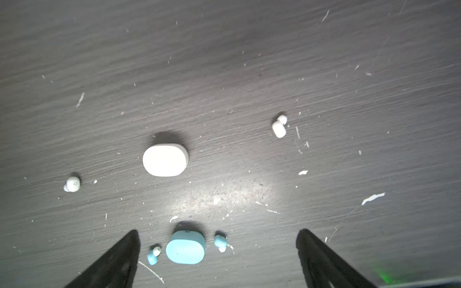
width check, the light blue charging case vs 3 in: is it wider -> no
